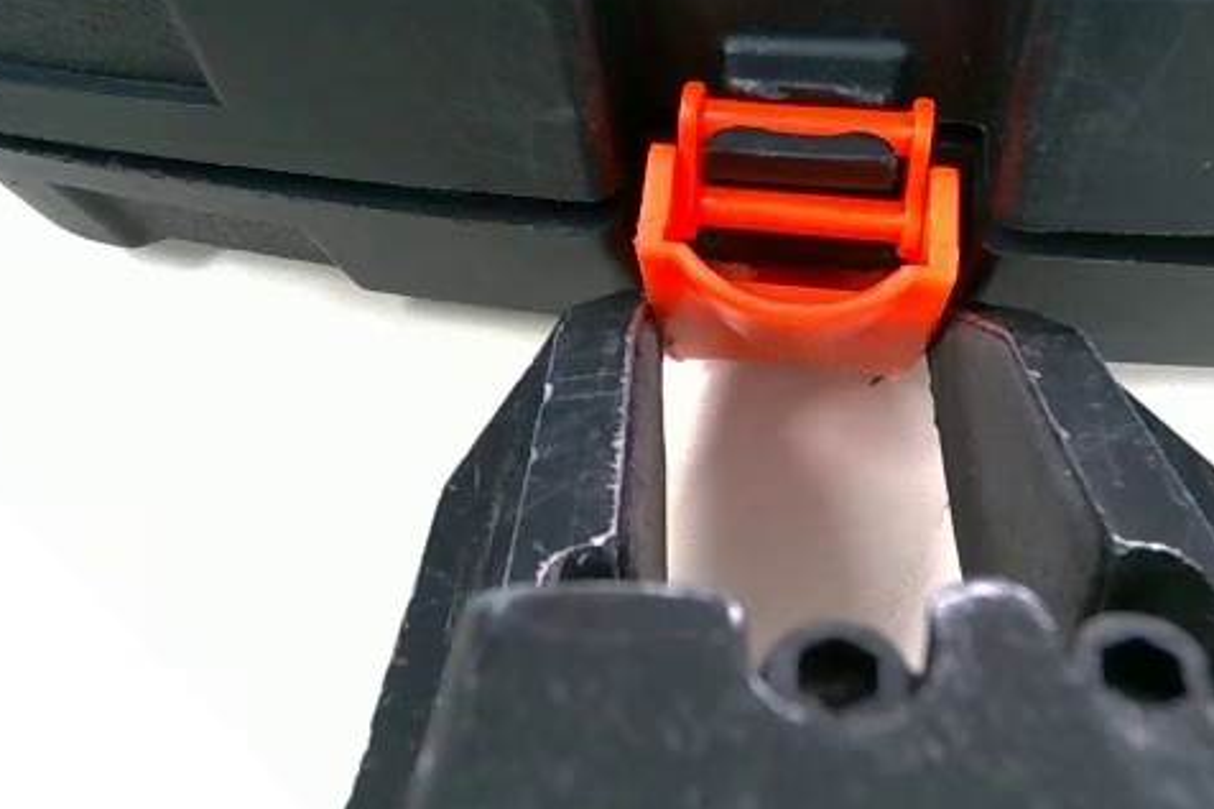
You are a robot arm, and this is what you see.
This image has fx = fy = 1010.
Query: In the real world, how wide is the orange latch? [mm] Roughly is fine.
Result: 27
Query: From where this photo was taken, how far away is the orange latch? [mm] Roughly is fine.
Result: 91
